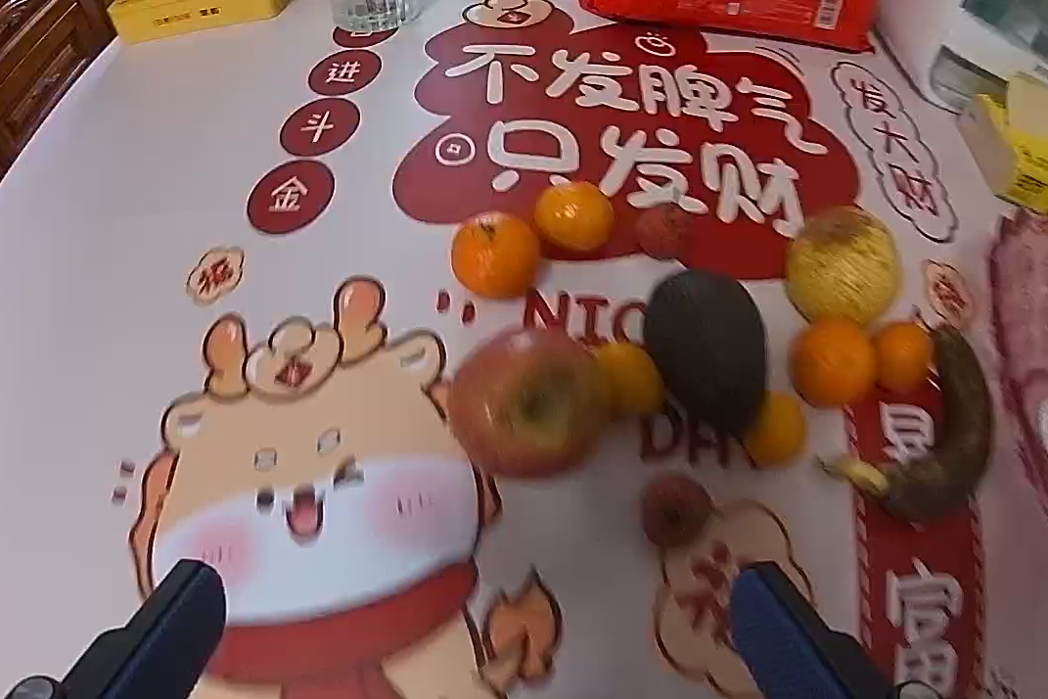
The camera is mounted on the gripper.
Looking at this photo, which side of the red apple holds the dark avocado, left or right?
right
So that the arms' paths don't cross, which object should the right-hand arm in the image handle, the dark avocado or the red apple?
the dark avocado
Which item needs a wide doorway for the arm to carry it through, the small reddish fruit @ <674, 510> or the red apple?
the red apple
Going from the top of the image toward the bottom, which do you get to later: the red apple or the yellow pear-like fruit @ <842, 264>?
the red apple
Someone meant to say 'the right one' of the small reddish fruit @ <674, 510> and the yellow pear-like fruit @ <842, 264>, as the camera sees them, but said 'the left one' by mistake. Which did they intend, the yellow pear-like fruit @ <842, 264> or the small reddish fruit @ <674, 510>?
the yellow pear-like fruit
Plotting raw top-origin pixel (x, y) centers on a standard y-up chart, which point sits nearer the chart's bottom, the dark avocado or the small reddish fruit @ <674, 510>?
the dark avocado
